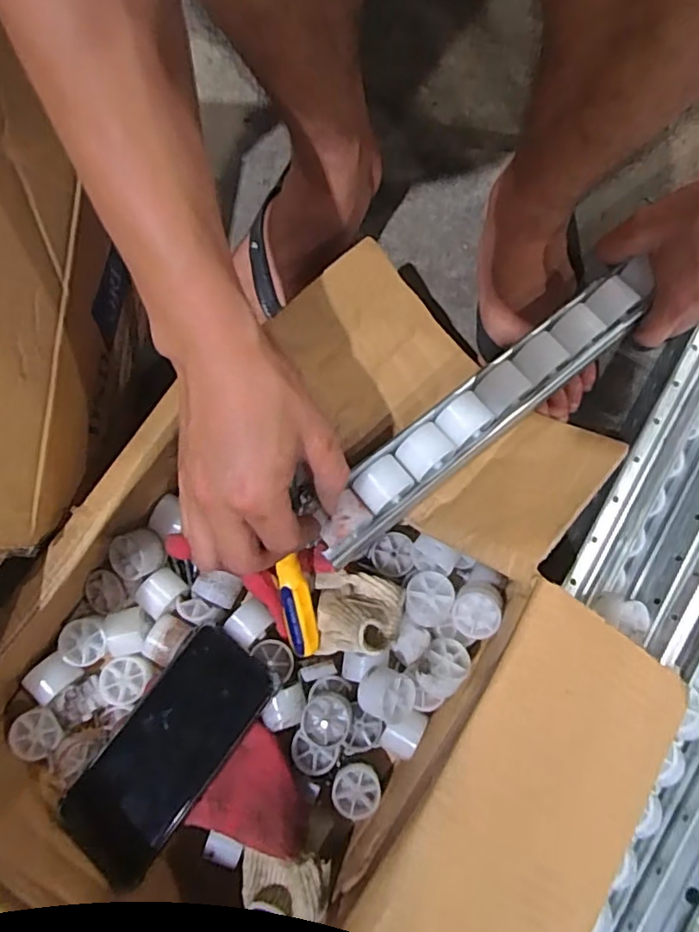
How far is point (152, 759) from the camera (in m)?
0.395
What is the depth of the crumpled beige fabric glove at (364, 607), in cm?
41.9
